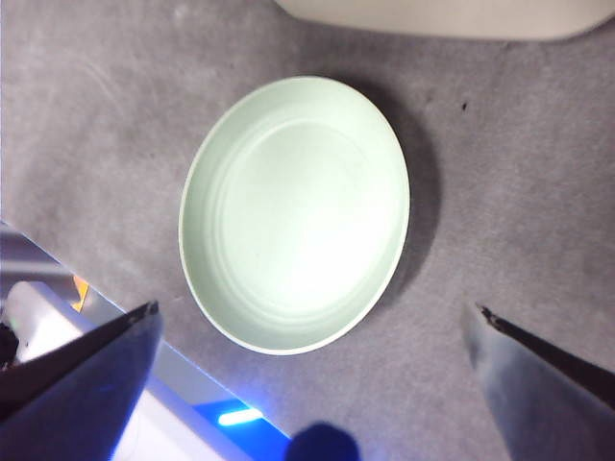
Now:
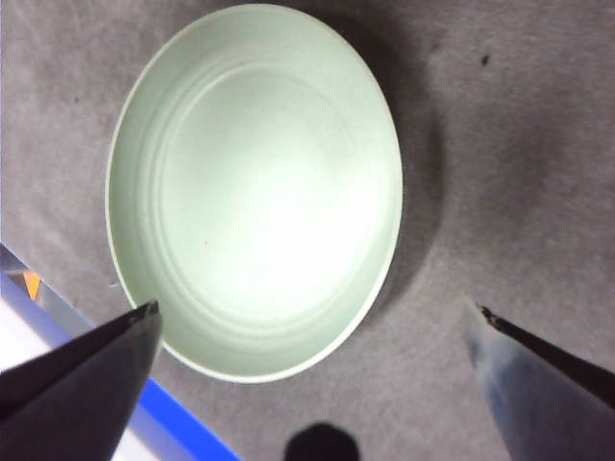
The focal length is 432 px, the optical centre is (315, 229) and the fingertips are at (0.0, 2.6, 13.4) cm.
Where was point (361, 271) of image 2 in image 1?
[381, 260]
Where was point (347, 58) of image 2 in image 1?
[367, 108]
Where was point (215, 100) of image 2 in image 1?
[267, 147]
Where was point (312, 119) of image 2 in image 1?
[340, 156]
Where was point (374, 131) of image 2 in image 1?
[387, 158]
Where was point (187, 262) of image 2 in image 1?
[242, 271]
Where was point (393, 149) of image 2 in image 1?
[402, 169]
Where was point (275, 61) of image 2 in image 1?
[312, 117]
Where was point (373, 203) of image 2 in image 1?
[388, 210]
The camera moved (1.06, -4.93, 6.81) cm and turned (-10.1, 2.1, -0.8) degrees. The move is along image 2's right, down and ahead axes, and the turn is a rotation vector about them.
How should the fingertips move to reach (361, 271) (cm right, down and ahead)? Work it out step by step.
Match in image 1: (381, 260)
Lens distortion: small
With the camera's turn undone = (381, 260) rotated by (10.1, -2.1, 0.8) degrees = (365, 184)
Disparity in y = 184 - 271 = -87 px
Pixels from centre = 184 - 229 = -45 px
Depth = (focal length · move down - pixels from centre · move ahead) / disparity = (432 · (-4.93) - (-45) · 6.81) / (-87) = (-2129.76 - (-306.45)) / (-87) = -1823.31 / (-87) = 21.0 cm
Right of the camera = (x - centre x) · depth / focal length = (361 - 315) · 21.0 / 432 = 2.2 cm
Down from the camera = (y - centre y) · depth / focal length = (271 - 229) · 21.0 / 432 = 2.0 cm
Offset = (right, down, depth) - fingertips = (2.2, 2.0, 21.0) - (0.0, 2.6, 13.4) = (2.2, -0.6, 7.6) cm
Would the fingertips close on that exact spot? no
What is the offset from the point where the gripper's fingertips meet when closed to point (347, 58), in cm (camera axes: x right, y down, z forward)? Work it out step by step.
Match in image 1: (367, 108)
Lens distortion: small
With the camera's turn undone = (367, 108) rotated by (10.1, -2.1, 0.8) degrees = (356, 22)
Disparity in y = 22 - 58 = -36 px
Pixels from centre = 22 - 229 = -207 px
Depth = (focal length · move down - pixels from centre · move ahead) / disparity = (432 · (-4.93) - (-207) · 6.81) / (-36) = (-2129.76 - (-1409.67)) / (-36) = -720.09 / (-36) = 20.0 cm
Right of the camera = (x - centre x) · depth / focal length = (347 - 315) · 20.0 / 432 = 1.5 cm
Down from the camera = (y - centre y) · depth / focal length = (58 - 229) · 20.0 / 432 = -7.9 cm
Offset = (right, down, depth) - fingertips = (1.5, -7.9, 20.0) - (0.0, 2.6, 13.4) = (1.5, -10.5, 6.6) cm
Would the fingertips close on that exact spot? no
